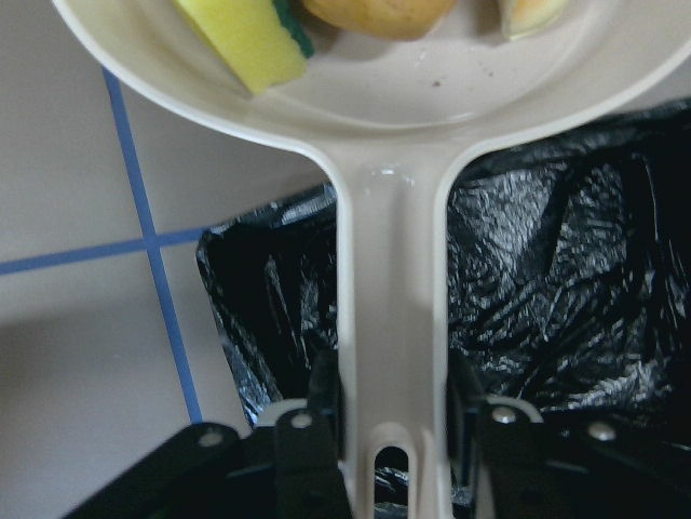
Please report the distance between the lens and the spot at column 166, row 388.
39.3 centimeters
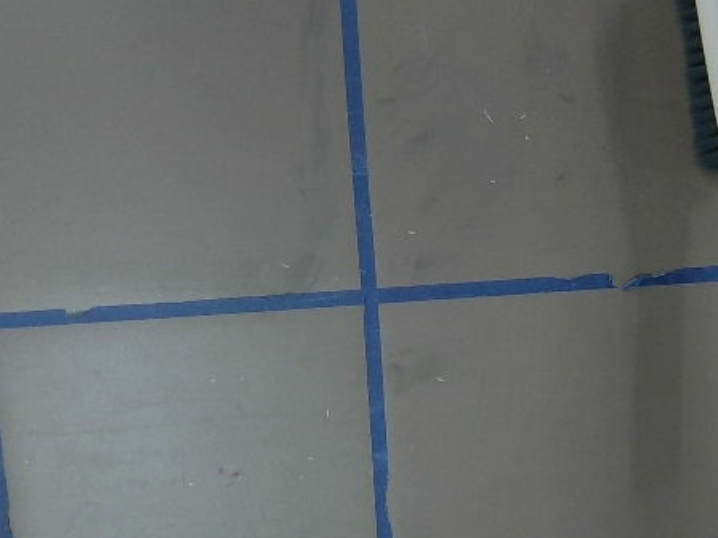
Please report the distance between the lens and the spot at column 316, row 405.
47.4 centimeters
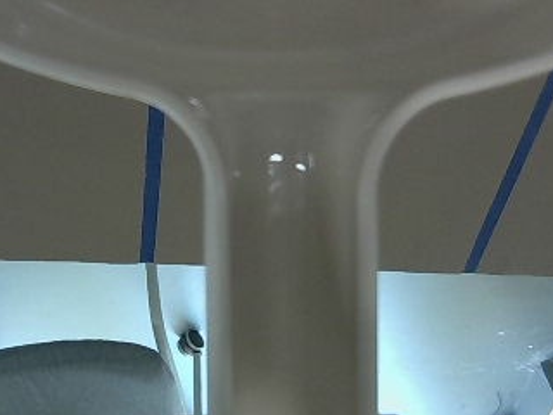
Please report the distance between the lens and the spot at column 353, row 223.
14.3 centimeters
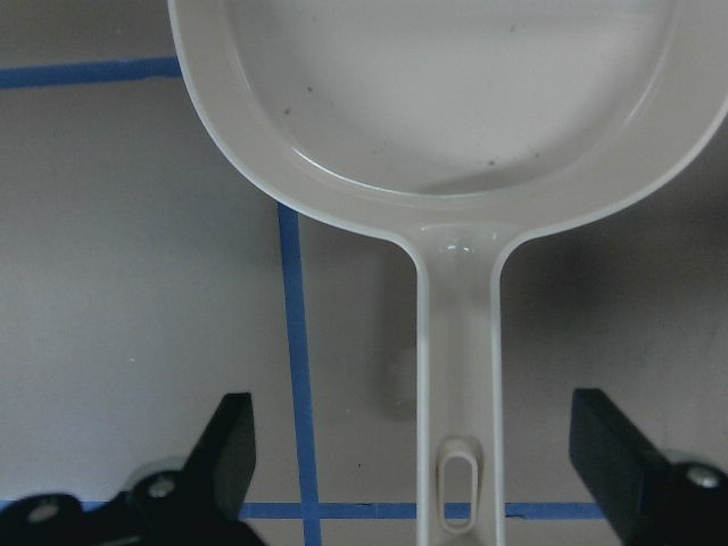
Please report the distance between the lens and the spot at column 89, row 150.
26.4 centimeters
